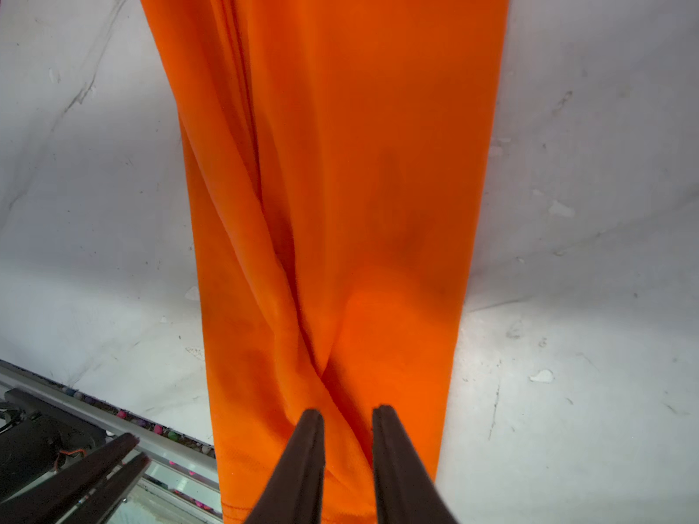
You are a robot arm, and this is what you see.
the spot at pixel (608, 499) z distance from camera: 14.3 cm
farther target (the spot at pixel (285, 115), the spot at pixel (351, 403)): the spot at pixel (351, 403)
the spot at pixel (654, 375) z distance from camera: 12.6 cm
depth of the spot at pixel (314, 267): 15.4 cm
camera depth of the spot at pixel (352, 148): 14.1 cm
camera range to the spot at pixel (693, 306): 11.7 cm
